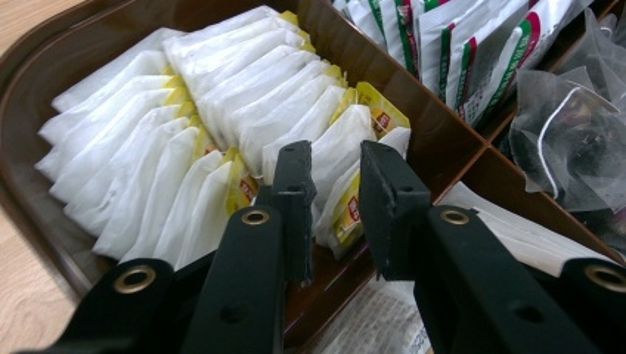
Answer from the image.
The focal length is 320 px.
Pixel (598, 170) is at a depth of 4 inches.
From where the picture was taken, pixel (68, 114) is about 4 inches away.
The estimated depth of pixel (241, 149) from the camera is 5 inches.
From the viewpoint of this photo, pixel (437, 55) is 5 inches away.
Looking through the camera, pixel (40, 297) is about 5 inches away.
The distance from the camera to pixel (405, 98) is 5 inches.
